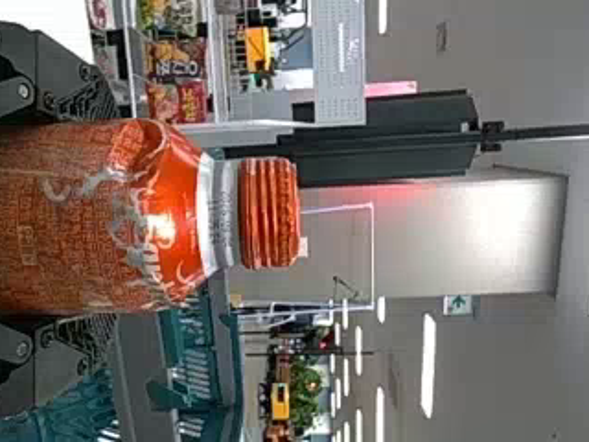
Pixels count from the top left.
the basket seen at 221,367 camera distance ... 0.64 m
est. distance pixel 543,85 to the orange bottle seen at 61,216 ... 3.11 m
spatial distance the basket seen at 221,367 to pixel 359,212 ... 1.84 m
